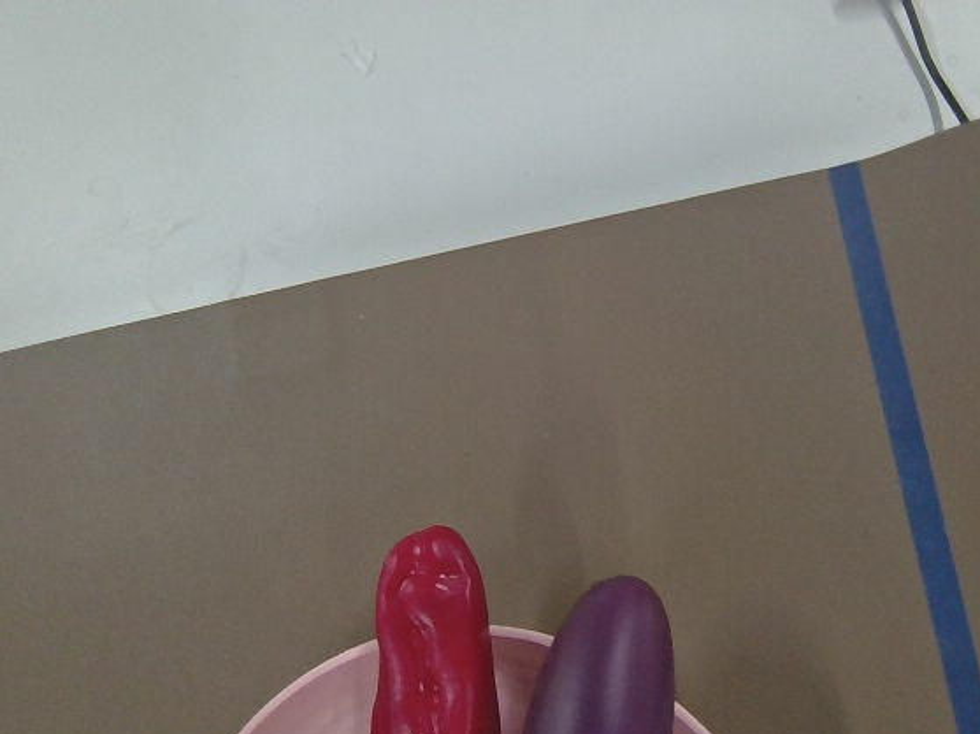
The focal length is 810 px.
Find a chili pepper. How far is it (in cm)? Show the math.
Position in the image: (434, 719)
Edge pixels: (378, 684), (494, 684)
Span in pixels = 494 - 378 = 116 px
True span ≈ 3.2 cm
Depth = focal length · true span / span in pixels = 810 · 3.2 / 116 = 22.3 cm
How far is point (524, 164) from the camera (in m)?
0.412
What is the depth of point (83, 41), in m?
0.483
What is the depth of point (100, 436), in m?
0.321
